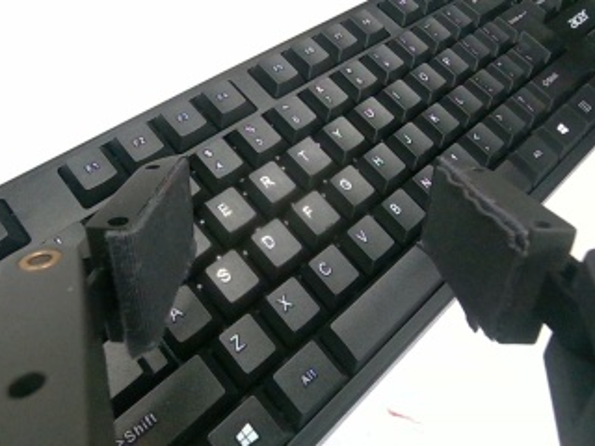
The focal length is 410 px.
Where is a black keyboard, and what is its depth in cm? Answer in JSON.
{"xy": [491, 84], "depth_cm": 18.7}
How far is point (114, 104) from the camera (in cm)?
17.5
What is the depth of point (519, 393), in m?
0.147
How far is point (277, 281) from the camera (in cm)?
13.5
